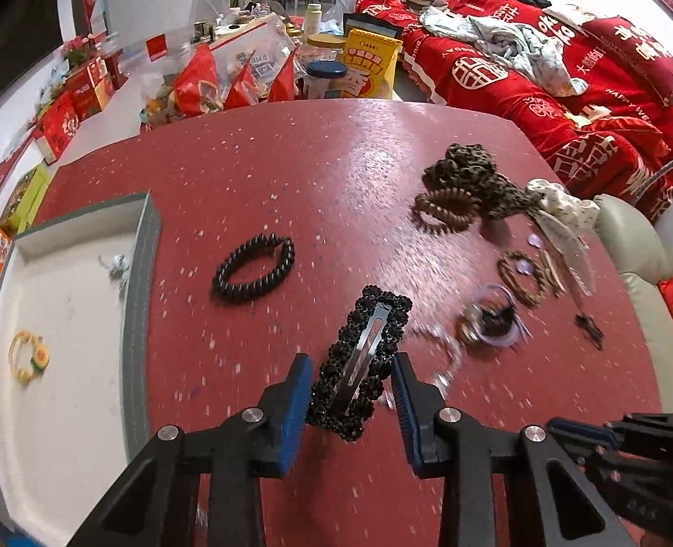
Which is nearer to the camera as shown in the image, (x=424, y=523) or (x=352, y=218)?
(x=424, y=523)

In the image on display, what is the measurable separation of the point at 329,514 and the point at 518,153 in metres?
0.49

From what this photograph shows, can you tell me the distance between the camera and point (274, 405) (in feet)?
0.26

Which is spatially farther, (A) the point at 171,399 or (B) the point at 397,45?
(B) the point at 397,45

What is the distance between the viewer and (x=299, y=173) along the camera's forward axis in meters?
0.26

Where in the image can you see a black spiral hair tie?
[254,274]

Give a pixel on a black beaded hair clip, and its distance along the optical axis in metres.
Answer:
(362, 355), 0.120 metres

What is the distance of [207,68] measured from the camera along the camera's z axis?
433 mm

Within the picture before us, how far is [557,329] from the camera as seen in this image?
0.667 ft

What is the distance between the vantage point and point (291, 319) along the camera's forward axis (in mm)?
187

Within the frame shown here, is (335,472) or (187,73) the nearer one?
(335,472)

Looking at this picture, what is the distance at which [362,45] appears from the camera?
20.83 inches

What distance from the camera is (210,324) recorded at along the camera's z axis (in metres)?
0.18

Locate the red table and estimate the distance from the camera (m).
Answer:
(266, 165), 0.258 m

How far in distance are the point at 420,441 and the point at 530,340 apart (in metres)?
0.19

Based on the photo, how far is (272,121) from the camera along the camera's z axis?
0.30m

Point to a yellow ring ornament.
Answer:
(27,355)

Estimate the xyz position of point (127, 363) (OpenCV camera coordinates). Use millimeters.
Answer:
(-127, 52, 132)

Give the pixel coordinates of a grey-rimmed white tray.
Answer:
[138,304]

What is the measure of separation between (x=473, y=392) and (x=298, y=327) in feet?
0.43

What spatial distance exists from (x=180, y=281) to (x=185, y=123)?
0.23 metres

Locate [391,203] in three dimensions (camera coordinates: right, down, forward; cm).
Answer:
(4.9, -6.3, 24.8)
